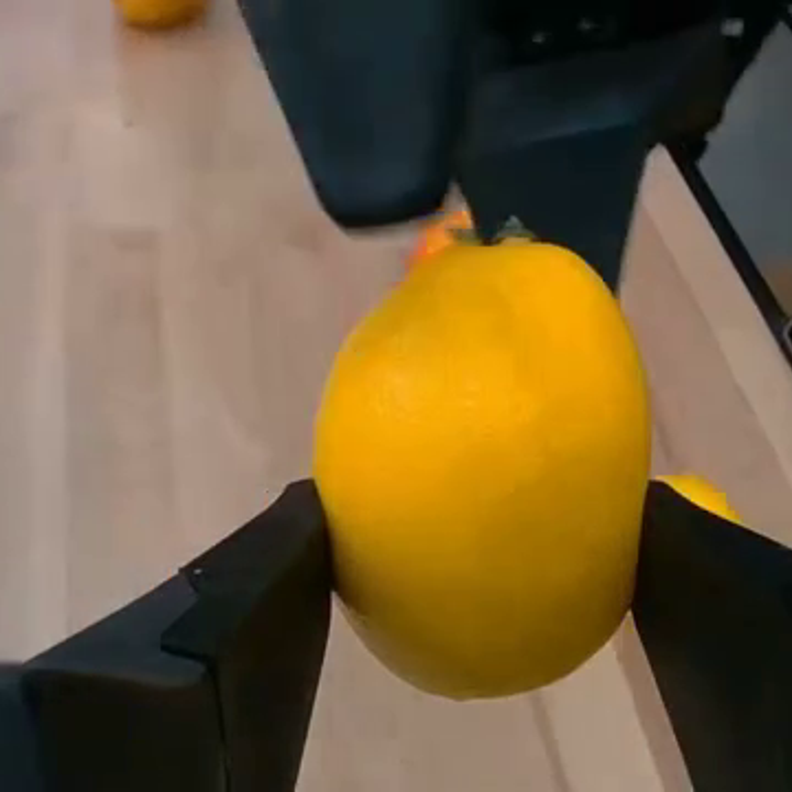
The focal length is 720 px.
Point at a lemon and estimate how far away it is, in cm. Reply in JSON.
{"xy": [480, 467], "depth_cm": 8.5}
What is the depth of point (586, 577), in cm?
9.1
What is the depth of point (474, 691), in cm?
9.9
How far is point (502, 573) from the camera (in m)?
0.087
